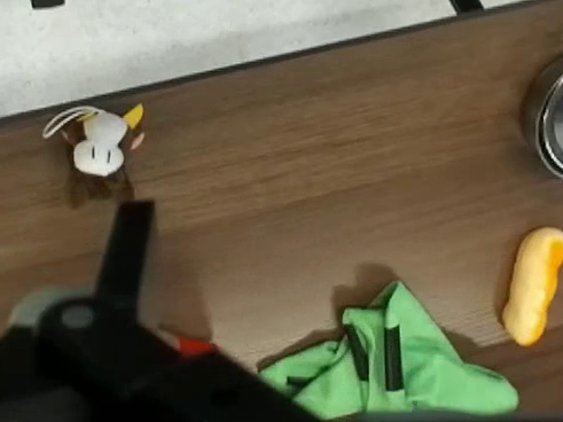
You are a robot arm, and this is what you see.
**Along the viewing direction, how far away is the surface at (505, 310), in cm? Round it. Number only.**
69

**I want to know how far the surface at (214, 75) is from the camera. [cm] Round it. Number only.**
56

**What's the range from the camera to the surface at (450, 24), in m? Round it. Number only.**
0.58

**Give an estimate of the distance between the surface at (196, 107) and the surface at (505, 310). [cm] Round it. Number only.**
30

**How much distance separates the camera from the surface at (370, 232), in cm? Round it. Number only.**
63

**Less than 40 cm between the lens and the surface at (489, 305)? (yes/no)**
no

